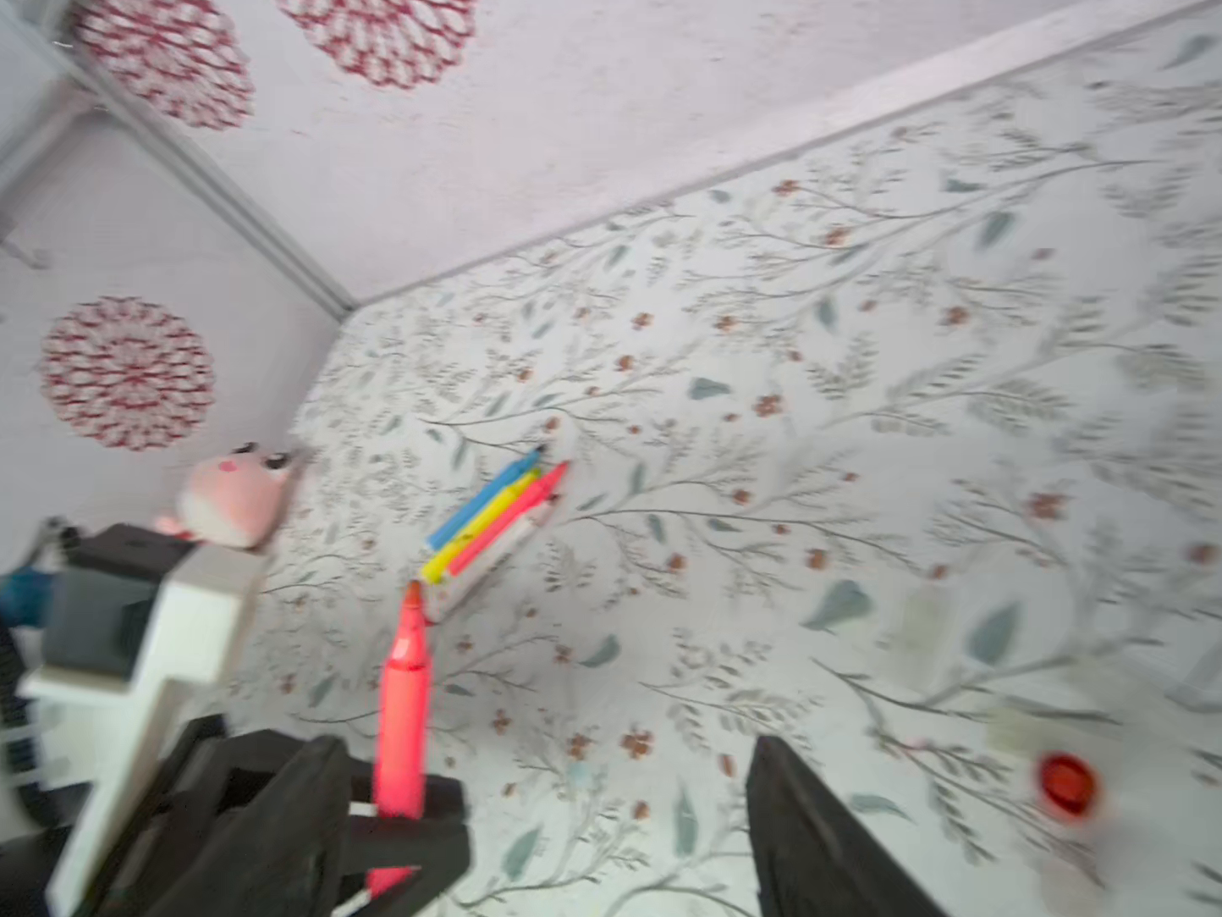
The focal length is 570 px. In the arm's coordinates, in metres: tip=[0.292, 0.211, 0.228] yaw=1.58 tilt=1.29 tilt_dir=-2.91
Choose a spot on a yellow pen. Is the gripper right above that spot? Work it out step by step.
Yellow pen: at (500, 502)
Spot straight below the gripper: (870, 902)
Error right in the image ≈ -0.171 m
Error up in the image ≈ 0.237 m
Image right, in the arm's axes = (cos(yaw), sin(yaw)) = (cos(1.58), sin(1.58)) = (-0.009, 1.000)
Image up, in the arm's axes = (-sin(yaw), cos(yaw)) = (-1.000, -0.009)
Move = error right × image right + error up × image up = -0.171 × (-0.009, 1.000) + 0.237 × (-1.000, -0.009) = (-0.235, -0.173) m
Target = tip + move = (0.292, 0.211) + (-0.235, -0.173) = (0.057, 0.038) m
Distance to move = √((-0.235)² + (-0.173)²) = 0.292 m
Lined up (within 0.02 m)? 0.292 ≥ 0.02, so no
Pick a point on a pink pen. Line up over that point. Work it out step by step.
Pink pen: at (404, 693)
Spot straight below the gripper: (870, 902)
Error right in the image ≈ -0.082 m
Error up in the image ≈ 0.041 m
Image right, in the arm's axes = (cos(yaw), sin(yaw)) = (cos(1.58), sin(1.58)) = (-0.009, 1.000)
Image up, in the arm's axes = (-sin(yaw), cos(yaw)) = (-1.000, -0.009)
Move = error right × image right + error up × image up = -0.082 × (-0.009, 1.000) + 0.041 × (-1.000, -0.009) = (-0.040, -0.082) m
Target = tip + move = (0.292, 0.211) + (-0.040, -0.082) = (0.252, 0.129) m
Distance to move = √((-0.040)² + (-0.082)²) = 0.091 m
Lined up already (within 0.02 m)? 0.091 ≥ 0.02, so no
